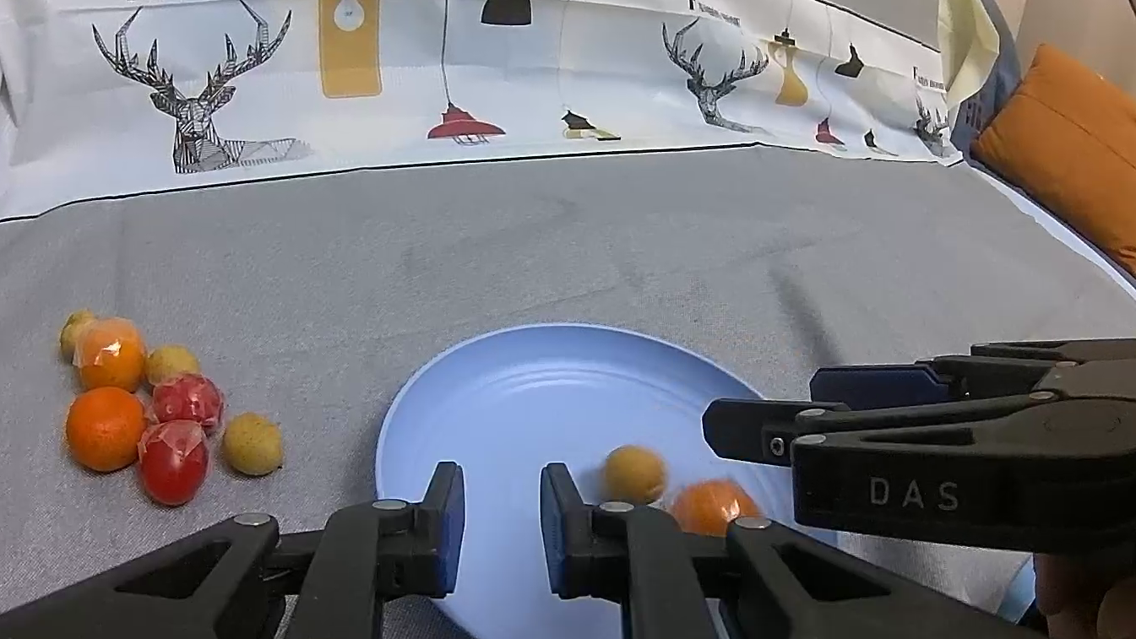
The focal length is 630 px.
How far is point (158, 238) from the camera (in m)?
0.38
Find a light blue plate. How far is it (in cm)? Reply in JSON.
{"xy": [525, 403], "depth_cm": 30.4}
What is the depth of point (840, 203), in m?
0.64
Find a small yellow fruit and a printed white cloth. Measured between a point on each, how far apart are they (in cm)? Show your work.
Small yellow fruit: pixel (635, 473), depth ≈ 24.6 cm
Printed white cloth: pixel (441, 40), depth ≈ 59.8 cm
Difference across the image ≈ 37.3 cm
Depth difference = 59.8 − 24.6 = 35.2 cm
Total distance = √(difference across the image² + depth difference²) = √(37.3² + 35.2²) = 51.3 cm
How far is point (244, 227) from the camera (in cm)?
40.5
